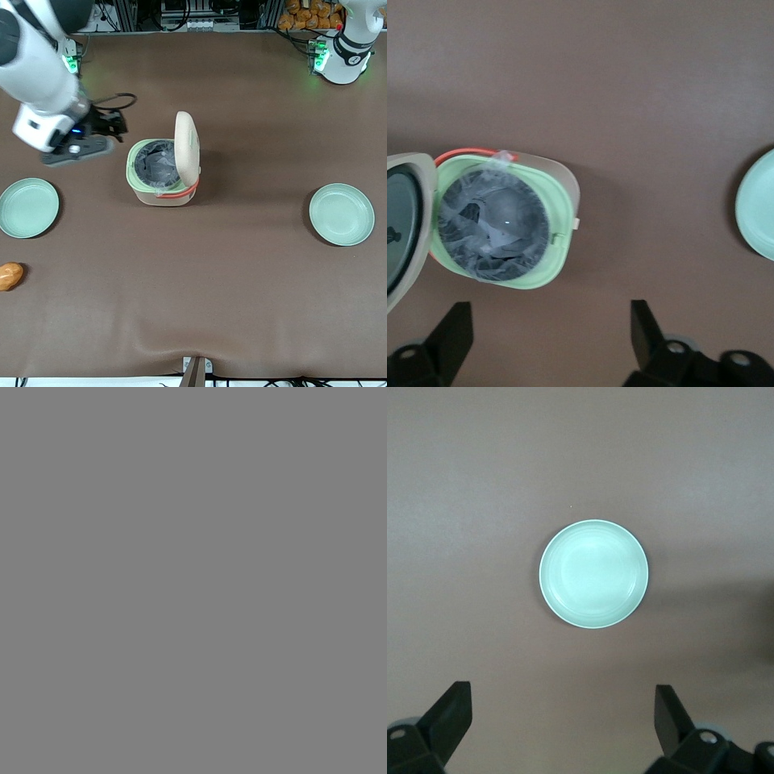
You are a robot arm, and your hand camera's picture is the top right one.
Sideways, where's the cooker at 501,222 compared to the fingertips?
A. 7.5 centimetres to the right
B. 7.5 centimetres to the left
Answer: B. 7.5 centimetres to the left
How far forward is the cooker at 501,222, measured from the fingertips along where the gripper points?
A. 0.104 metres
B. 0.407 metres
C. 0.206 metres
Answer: C. 0.206 metres
